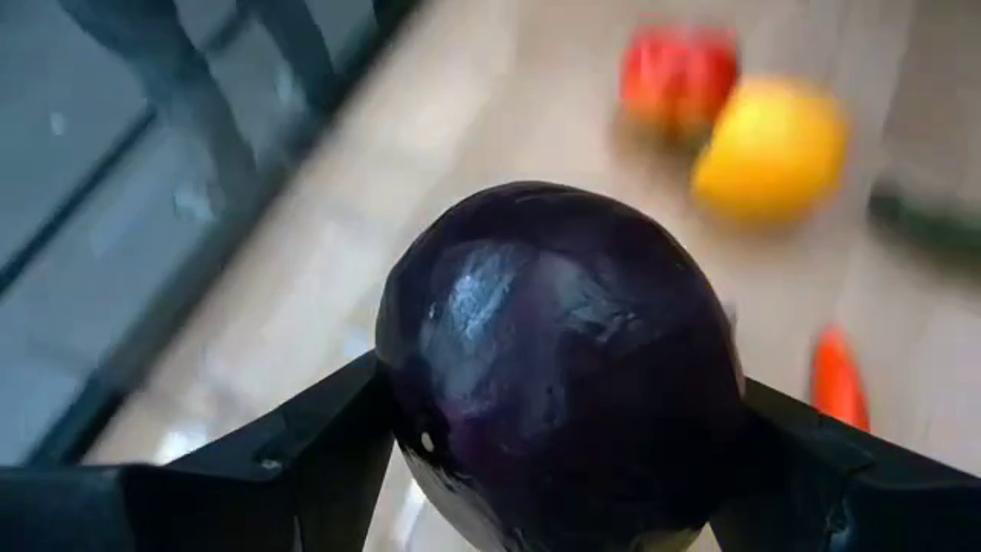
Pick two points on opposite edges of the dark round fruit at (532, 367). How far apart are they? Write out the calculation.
True span ≈ 5.5 cm
Endpoints: (387, 367), (738, 367)
Span in the image = 738 − 387 = 351 px
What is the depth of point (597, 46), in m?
0.414
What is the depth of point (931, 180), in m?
0.337
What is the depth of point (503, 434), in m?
0.069
